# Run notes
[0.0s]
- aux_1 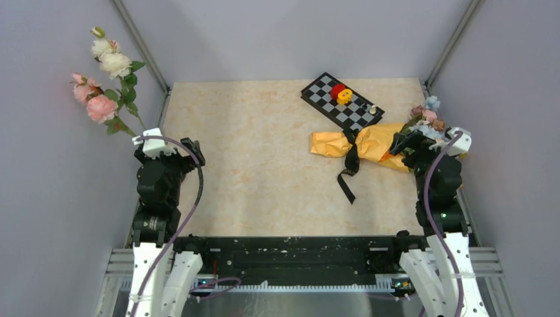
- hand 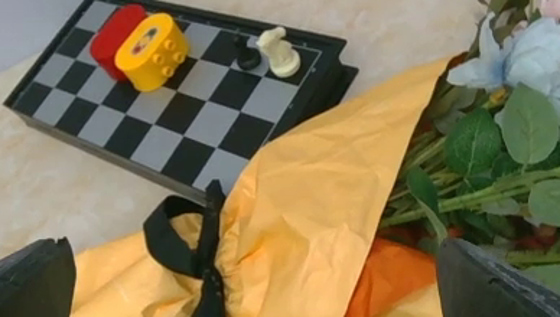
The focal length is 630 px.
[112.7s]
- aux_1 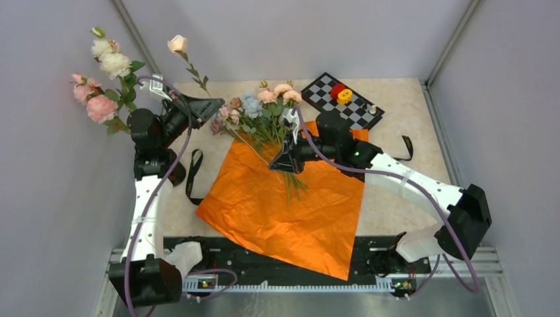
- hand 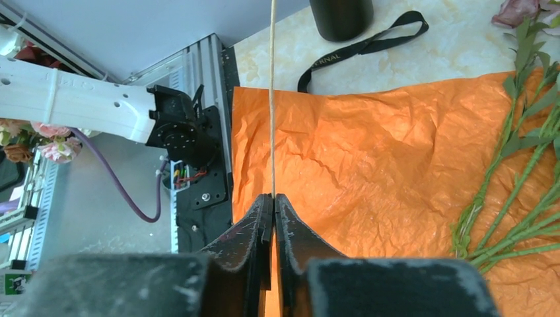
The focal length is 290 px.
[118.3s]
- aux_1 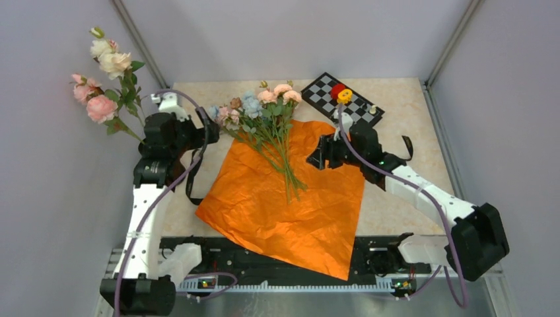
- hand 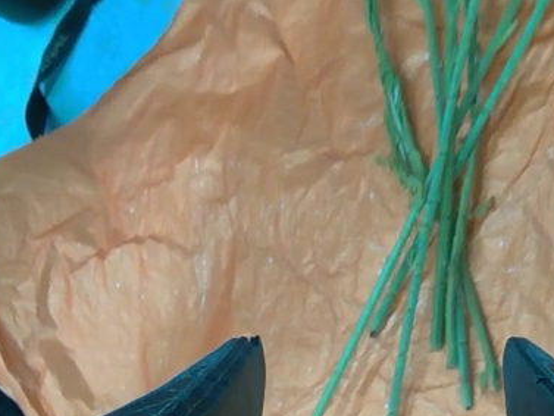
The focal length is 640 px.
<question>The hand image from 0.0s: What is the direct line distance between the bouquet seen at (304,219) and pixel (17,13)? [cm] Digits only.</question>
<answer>46.4</answer>
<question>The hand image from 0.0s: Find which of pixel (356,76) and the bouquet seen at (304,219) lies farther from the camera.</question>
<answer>pixel (356,76)</answer>
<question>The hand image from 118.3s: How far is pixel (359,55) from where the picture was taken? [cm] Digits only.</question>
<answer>36.3</answer>
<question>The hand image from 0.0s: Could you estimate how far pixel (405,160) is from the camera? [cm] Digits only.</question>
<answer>38.0</answer>
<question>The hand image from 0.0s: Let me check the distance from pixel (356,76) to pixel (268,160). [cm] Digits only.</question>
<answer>14.4</answer>
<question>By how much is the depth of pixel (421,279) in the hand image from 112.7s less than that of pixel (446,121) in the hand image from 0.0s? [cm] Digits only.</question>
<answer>37.7</answer>
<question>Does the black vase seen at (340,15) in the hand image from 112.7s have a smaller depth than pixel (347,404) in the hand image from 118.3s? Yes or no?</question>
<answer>No</answer>
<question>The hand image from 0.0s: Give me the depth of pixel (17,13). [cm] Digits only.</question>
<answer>66.4</answer>
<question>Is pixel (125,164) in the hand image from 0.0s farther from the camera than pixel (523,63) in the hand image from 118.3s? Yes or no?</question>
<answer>Yes</answer>
